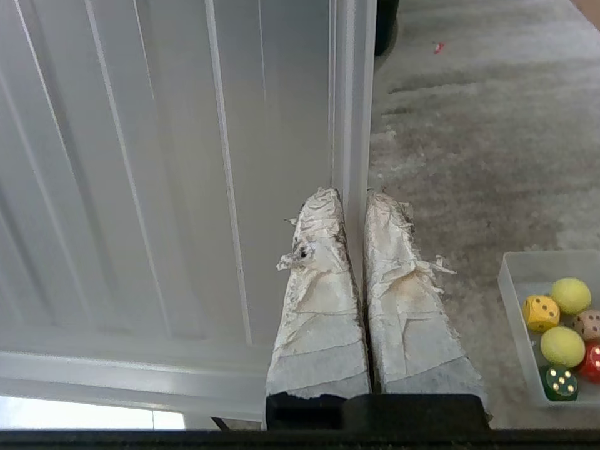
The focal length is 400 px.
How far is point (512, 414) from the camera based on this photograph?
2.123ft

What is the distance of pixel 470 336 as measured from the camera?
726 millimetres

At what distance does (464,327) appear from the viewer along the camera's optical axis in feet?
2.43

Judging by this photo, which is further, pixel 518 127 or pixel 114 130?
pixel 518 127

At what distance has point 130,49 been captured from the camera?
17.3cm

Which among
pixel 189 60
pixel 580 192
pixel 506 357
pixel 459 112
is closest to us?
pixel 189 60

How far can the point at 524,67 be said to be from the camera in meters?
1.17

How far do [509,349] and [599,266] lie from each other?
0.737 ft

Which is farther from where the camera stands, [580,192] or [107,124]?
[580,192]

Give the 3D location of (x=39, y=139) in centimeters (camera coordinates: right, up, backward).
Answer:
(-12.5, 4.1, -19.9)

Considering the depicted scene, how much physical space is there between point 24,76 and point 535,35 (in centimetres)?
149.5

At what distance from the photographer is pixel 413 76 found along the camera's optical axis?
1192mm

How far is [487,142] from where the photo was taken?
1.00 metres

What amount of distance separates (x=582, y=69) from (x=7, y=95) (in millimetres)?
1407

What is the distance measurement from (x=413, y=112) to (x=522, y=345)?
0.67 m

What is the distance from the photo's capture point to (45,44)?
178 mm

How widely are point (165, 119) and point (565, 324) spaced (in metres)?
0.78

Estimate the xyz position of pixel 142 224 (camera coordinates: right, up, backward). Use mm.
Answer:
(-81, 0, -212)

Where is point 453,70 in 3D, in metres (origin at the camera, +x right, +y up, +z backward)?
(0.460, 0.464, -1.193)

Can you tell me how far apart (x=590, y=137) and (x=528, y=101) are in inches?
7.29

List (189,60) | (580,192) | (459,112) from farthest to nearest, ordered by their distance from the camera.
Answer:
1. (459,112)
2. (580,192)
3. (189,60)

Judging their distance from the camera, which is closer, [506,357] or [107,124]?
[107,124]

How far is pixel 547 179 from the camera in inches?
36.20
